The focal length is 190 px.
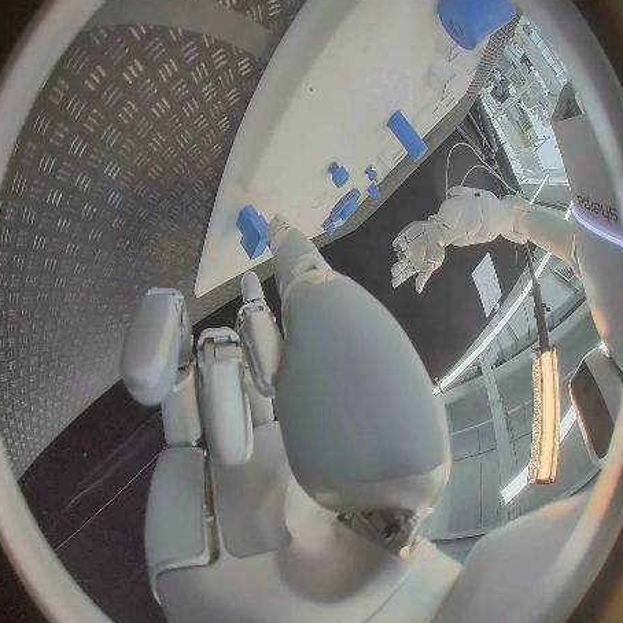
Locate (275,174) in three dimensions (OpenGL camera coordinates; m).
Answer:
(-0.022, 0.069, -0.102)

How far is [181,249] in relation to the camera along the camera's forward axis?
0.335 feet

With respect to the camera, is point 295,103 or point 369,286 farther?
point 369,286

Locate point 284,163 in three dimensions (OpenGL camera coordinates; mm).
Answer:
(-16, 72, -98)

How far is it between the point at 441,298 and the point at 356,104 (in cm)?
125.0

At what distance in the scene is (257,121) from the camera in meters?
0.065

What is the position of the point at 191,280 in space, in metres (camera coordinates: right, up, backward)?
(-0.105, 0.021, -0.140)

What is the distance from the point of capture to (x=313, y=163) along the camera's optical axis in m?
0.119

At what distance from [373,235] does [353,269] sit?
0.206 meters

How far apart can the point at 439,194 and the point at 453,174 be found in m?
0.099

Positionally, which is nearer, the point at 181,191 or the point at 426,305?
the point at 181,191

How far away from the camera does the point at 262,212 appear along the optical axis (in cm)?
14.0

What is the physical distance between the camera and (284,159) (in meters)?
0.095

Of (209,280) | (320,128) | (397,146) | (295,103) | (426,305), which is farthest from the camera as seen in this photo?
(426,305)

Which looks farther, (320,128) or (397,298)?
(397,298)

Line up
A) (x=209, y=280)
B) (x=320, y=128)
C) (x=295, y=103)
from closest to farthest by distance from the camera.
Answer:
1. (x=295, y=103)
2. (x=320, y=128)
3. (x=209, y=280)

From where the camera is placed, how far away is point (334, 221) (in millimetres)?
298

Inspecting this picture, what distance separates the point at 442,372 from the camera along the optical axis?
1.131 meters

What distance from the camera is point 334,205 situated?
275 mm

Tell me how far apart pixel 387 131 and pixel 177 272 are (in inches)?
8.63

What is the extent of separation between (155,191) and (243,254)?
123mm

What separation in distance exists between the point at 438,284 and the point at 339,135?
3.958 ft

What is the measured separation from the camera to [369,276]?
107.3 cm
